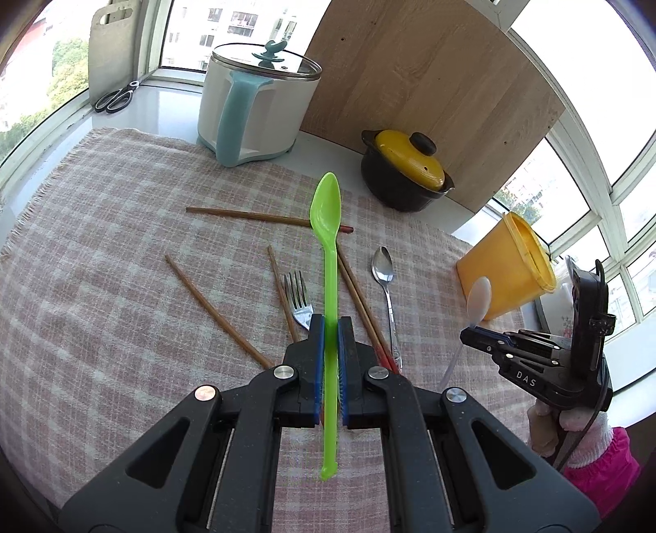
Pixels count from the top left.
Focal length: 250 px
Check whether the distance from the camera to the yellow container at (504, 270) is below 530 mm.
yes
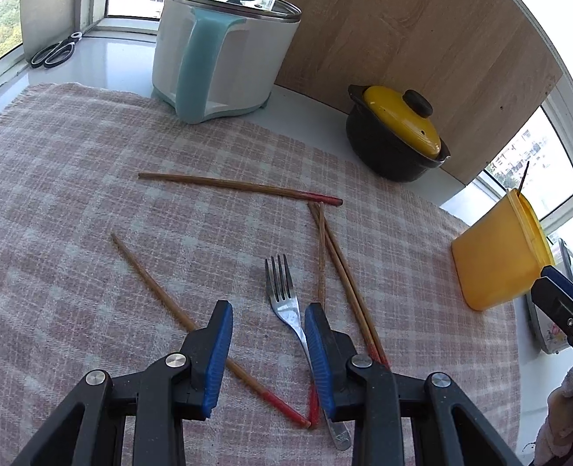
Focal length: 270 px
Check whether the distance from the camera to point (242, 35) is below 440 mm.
yes
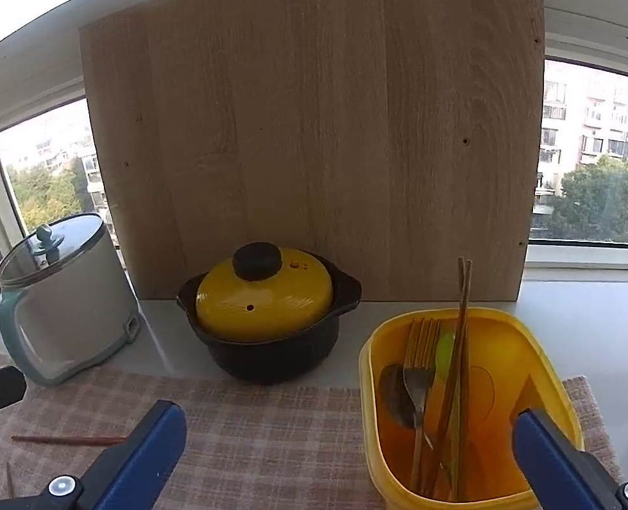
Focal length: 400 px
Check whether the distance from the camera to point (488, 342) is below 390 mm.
yes
